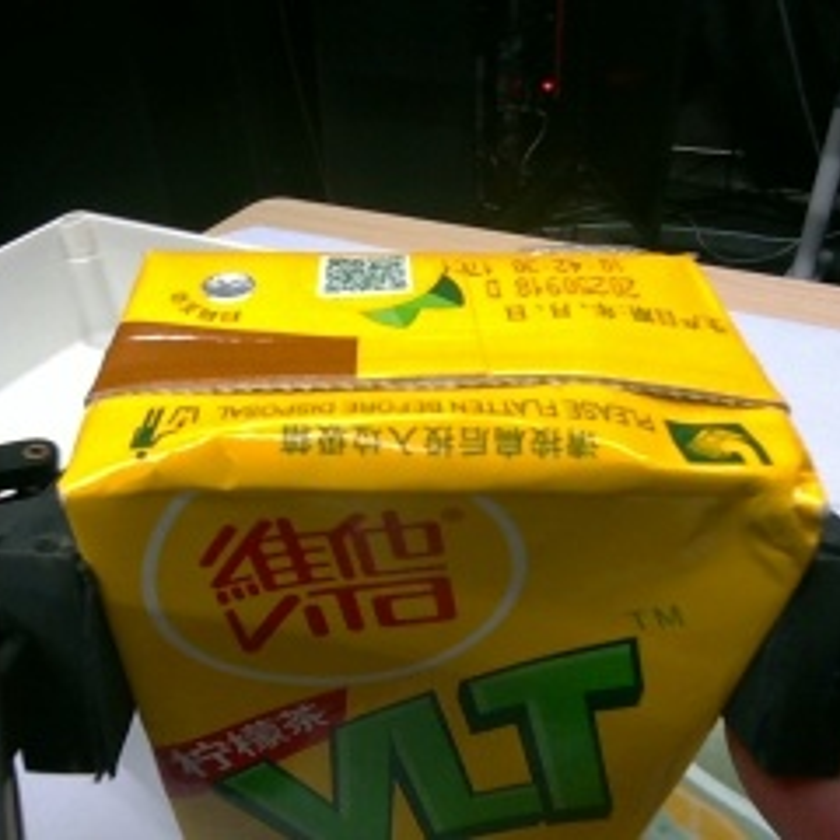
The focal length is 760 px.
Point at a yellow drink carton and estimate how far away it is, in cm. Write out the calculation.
Pixel: (446, 495)
Edges: (82, 546), (813, 546)
Size in the image = 813 - 82 = 731 px
Physical size: about 6.3 cm
Depth = focal length * physical size / size in the image = 760 * 6.3 / 731 = 6.5 cm
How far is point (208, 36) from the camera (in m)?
1.45
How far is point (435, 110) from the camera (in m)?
1.54
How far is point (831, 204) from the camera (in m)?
1.46
